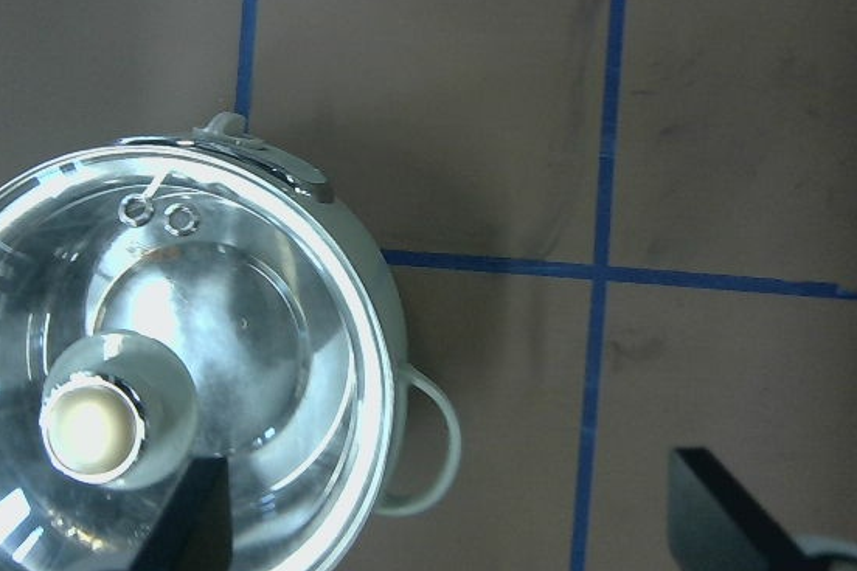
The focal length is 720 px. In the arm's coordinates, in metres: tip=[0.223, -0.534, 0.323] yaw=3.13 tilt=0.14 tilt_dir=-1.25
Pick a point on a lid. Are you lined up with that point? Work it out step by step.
Lid: pixel (143, 309)
Spot straight below the gripper: (432, 307)
Offset right in the image ≈ -0.157 m
Offset up in the image ≈ 0.010 m
Image right, in the arm's axes = (cos(yaw), sin(yaw)) = (cos(3.13), sin(3.13)) = (-1.000, 0.012)
Image up, in the arm's axes = (-sin(yaw), cos(yaw)) = (-0.012, -1.000)
Move = offset right × image right + offset up × image up = -0.157 × (-1.000, 0.012) + 0.010 × (-0.012, -1.000) = (0.157, -0.012) m
Target = tip + move = (0.223, -0.534) + (0.157, -0.012) = (0.380, -0.546) m
Length of the move = √(0.157² + (-0.012)²) = 0.157 m
Lined up (within 0.02 m)? 0.157 ≥ 0.02, so no
